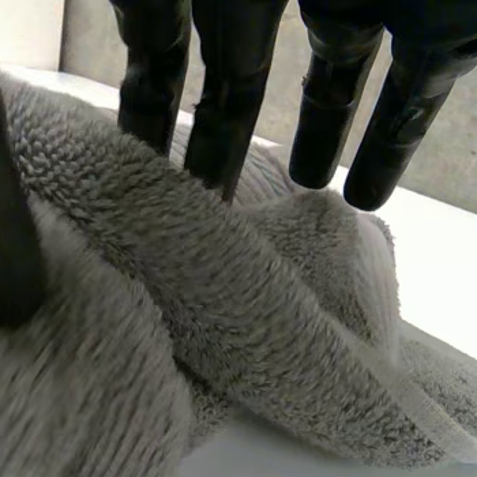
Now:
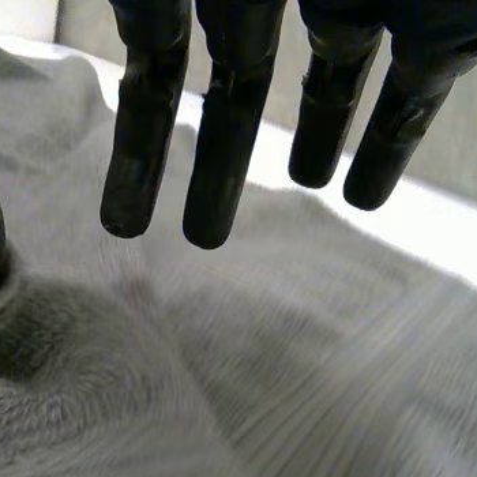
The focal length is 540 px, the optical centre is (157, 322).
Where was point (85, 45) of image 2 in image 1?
[89, 71]
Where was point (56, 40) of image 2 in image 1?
[60, 68]
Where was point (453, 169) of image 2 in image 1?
[470, 183]
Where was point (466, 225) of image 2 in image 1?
out of view
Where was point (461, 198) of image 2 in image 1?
out of view
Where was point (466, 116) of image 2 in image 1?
out of view
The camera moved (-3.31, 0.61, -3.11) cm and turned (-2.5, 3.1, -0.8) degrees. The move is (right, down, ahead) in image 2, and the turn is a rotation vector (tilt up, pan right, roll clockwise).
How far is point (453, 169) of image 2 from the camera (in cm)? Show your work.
In image 1: (470, 183)
Lens distortion: small
Without the rotation = (470, 183) rotated by (2.5, -3.1, 0.8) degrees = (438, 166)
Shift in x = 438 - 453 = -15 px
Pixels from centre = 438 - 157 = 281 px
Depth = (focal length * move right - pixels from centre * move ahead) / shift = (540 * (-3.31) - 281 * (-3.11)) / (-15) = (-1787.4 - (-873.91)) / (-15) = -913.49 / (-15) = 60.9 cm
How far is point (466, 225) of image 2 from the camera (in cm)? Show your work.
In image 1: out of view, so can't triangulate
Depth ~ 52.4 cm
